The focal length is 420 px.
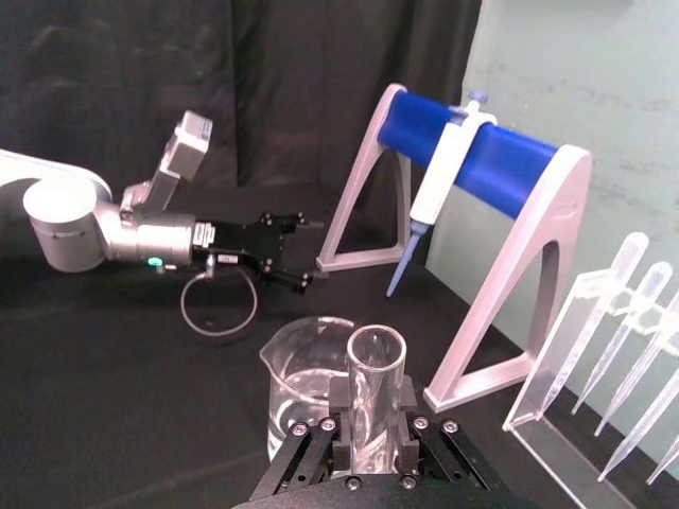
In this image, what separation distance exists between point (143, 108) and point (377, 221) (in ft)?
1.815

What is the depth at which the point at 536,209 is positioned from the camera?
0.349 metres

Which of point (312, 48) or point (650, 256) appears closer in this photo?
point (650, 256)

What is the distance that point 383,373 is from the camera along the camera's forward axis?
5.06 inches

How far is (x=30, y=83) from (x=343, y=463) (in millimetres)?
780

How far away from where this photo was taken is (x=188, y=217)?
1.456 feet

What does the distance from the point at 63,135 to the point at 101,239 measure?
413mm

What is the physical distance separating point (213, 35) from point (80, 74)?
0.741ft

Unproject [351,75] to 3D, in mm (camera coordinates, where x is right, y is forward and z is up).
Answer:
(27, 862, 372)

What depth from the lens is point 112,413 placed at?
38.5 cm

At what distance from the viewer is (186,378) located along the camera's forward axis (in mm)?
430

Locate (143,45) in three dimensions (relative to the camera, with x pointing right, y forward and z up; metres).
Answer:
(-0.322, 0.684, 0.348)

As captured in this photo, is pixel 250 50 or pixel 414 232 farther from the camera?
pixel 250 50

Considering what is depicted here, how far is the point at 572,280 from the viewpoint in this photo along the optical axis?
2.530 feet

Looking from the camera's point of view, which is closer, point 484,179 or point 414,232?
point 484,179

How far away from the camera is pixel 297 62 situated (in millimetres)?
812

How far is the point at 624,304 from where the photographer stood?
12.50 inches
